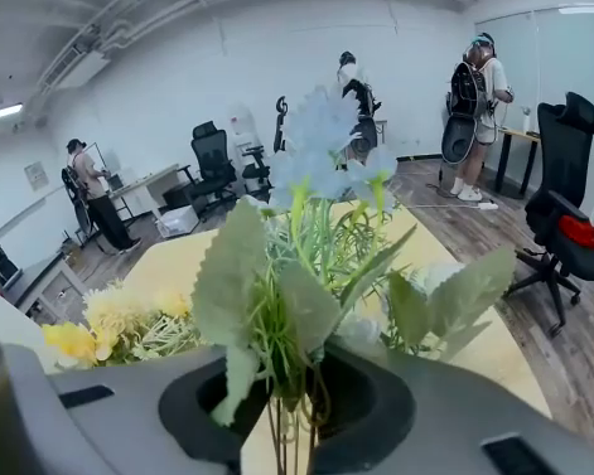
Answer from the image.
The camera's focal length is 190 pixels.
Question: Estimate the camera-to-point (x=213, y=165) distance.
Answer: 8.2 feet

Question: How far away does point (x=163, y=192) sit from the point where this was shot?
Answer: 10.4 feet

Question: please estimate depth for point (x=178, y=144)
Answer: 9.4 feet

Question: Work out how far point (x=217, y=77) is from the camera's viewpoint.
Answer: 7.7 feet

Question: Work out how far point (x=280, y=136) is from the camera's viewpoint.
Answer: 7.1 feet

